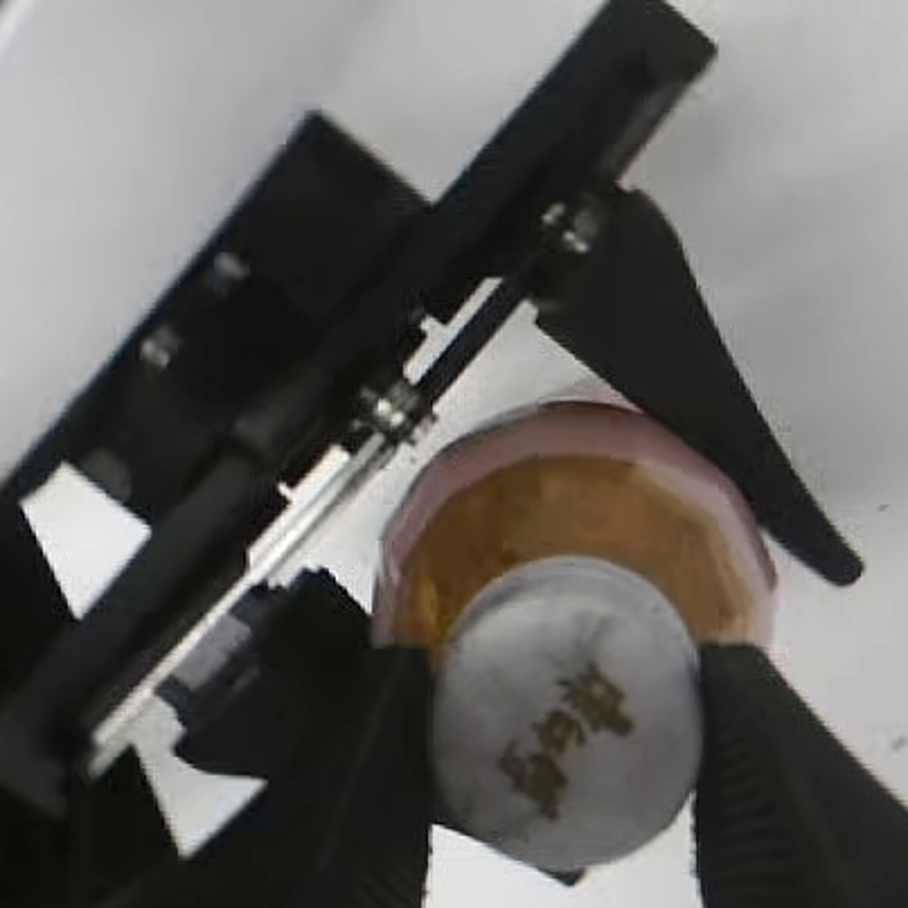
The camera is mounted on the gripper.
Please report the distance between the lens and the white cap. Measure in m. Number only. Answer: 0.10
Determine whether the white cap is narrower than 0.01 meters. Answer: no
